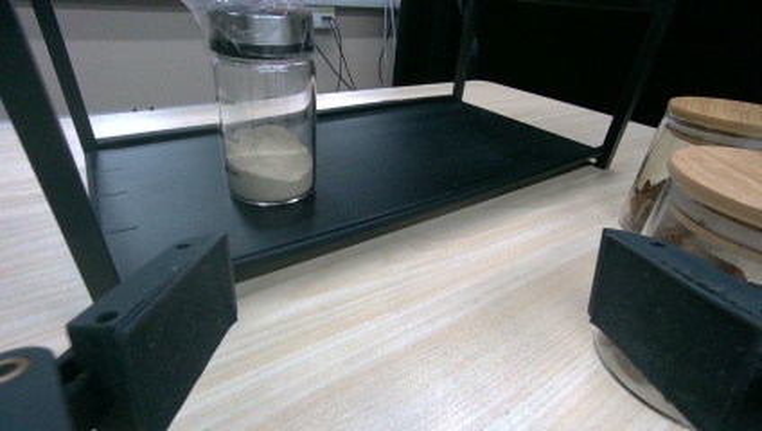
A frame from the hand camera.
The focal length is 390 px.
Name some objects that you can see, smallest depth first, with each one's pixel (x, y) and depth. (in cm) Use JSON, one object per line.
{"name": "glass jar with wooden lid", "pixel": [710, 203], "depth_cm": 11.5}
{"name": "glass jar with powder", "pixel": [263, 67], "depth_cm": 19.9}
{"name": "black metal shelf rack", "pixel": [385, 167], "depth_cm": 30.3}

